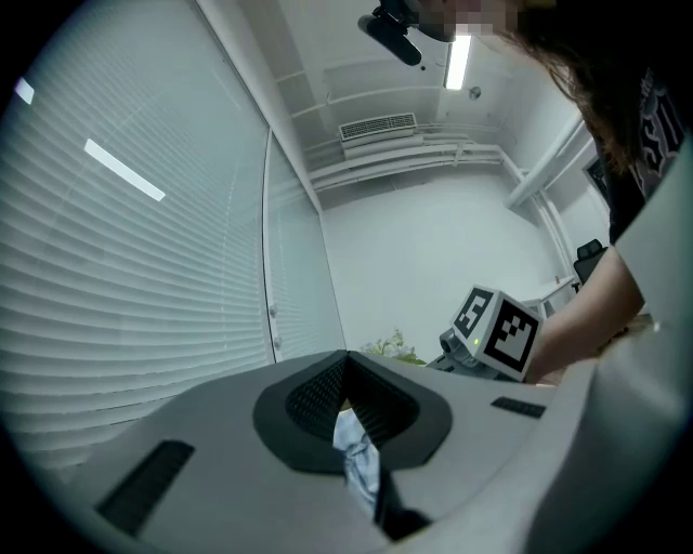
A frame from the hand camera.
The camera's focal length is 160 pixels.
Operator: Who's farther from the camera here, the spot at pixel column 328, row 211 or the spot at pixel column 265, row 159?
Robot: The spot at pixel column 328, row 211
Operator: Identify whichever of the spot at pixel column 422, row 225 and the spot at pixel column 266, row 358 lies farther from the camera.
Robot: The spot at pixel column 422, row 225
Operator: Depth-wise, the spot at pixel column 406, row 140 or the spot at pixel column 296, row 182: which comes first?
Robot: The spot at pixel column 296, row 182
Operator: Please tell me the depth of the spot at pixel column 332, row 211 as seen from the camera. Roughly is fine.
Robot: 2.1 metres
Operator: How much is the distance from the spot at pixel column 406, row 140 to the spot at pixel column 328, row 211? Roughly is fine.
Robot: 1.3 metres
